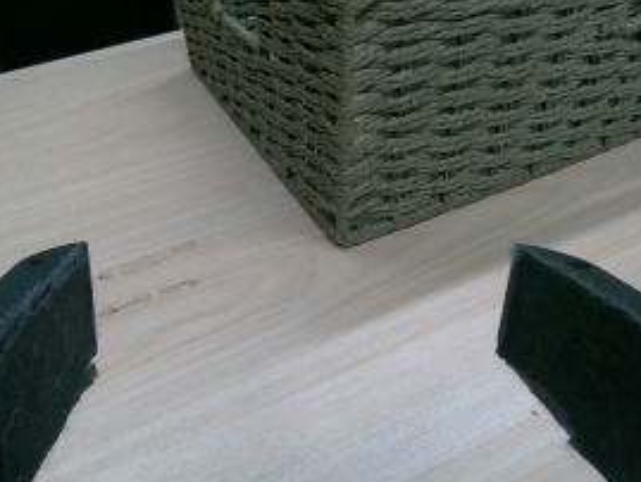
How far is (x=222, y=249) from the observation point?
0.26m

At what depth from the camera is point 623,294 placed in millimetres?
84

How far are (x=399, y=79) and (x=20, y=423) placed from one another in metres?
0.19

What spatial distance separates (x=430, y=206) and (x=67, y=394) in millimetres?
212

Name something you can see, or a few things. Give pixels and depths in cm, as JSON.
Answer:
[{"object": "basket", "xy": [463, 84], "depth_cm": 23.5}]

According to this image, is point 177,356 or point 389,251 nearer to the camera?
point 177,356

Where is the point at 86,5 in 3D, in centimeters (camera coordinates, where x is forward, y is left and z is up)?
(119.0, 57.2, 57.7)

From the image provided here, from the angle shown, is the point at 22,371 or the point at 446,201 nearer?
the point at 22,371

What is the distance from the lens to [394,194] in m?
0.25

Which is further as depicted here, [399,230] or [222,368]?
[399,230]

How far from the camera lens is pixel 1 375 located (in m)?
0.06

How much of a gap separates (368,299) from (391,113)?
8.1 cm

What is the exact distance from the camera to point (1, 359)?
62 mm

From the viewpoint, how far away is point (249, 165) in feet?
1.03

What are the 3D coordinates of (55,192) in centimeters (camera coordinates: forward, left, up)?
(29.8, 16.3, 3.0)

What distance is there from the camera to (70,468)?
17.2 centimetres

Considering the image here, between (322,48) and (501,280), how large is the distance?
127mm

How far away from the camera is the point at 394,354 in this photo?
0.690 ft
